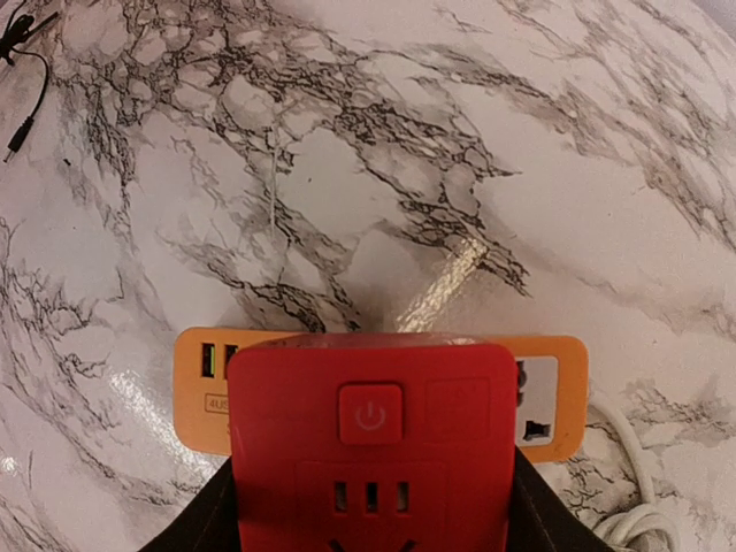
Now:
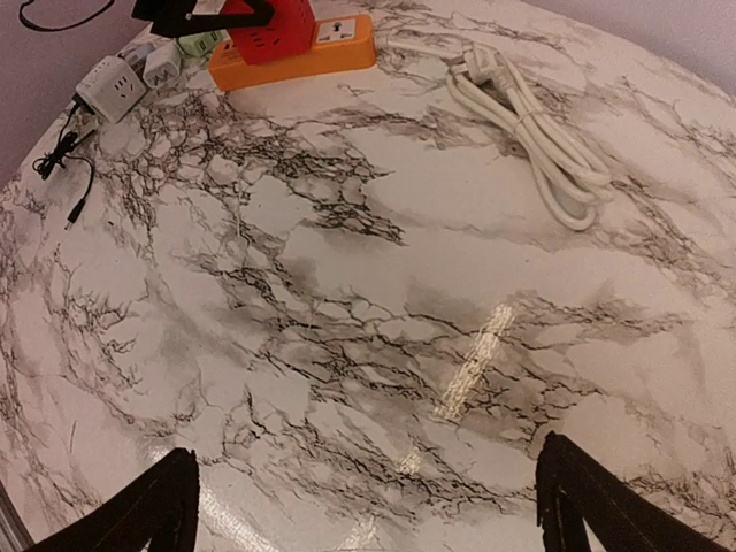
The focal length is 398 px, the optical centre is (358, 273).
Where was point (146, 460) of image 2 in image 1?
[136, 525]
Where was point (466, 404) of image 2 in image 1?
hidden
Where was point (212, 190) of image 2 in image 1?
[229, 135]
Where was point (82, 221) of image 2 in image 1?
[27, 151]
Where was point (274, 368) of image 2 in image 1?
hidden
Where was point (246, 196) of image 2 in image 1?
[287, 157]
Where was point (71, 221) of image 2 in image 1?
[13, 150]
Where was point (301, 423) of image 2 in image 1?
hidden
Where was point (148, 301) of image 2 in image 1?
[123, 307]
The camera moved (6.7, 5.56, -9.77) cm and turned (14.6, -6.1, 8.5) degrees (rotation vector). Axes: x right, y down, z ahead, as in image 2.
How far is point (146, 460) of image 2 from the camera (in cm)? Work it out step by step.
In image 1: (136, 525)
Lens distortion: too large to triangulate
Depth by eye ≈ 22.3 cm
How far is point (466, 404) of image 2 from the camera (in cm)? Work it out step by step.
In image 1: hidden, so can't triangulate
Depth by eye ≈ 20.5 cm
